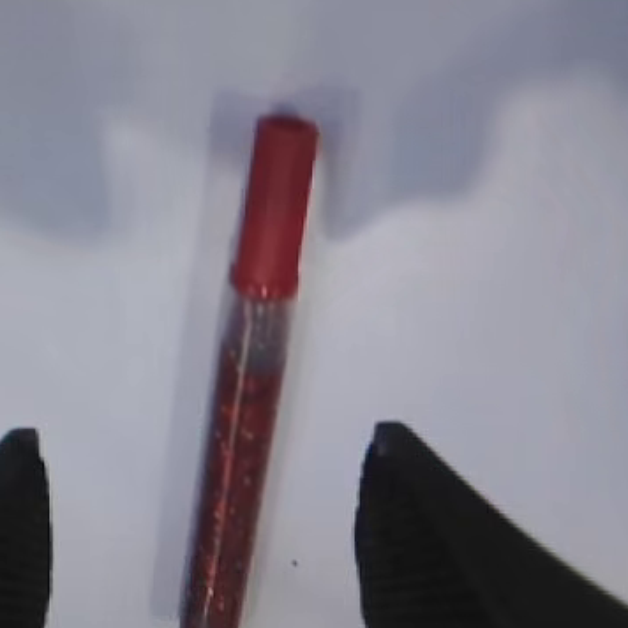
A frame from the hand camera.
viewer distance to the glue pen near (247, 388): 17 centimetres
lateral correction for the glue pen near (247, 388): Right by 1 centimetre
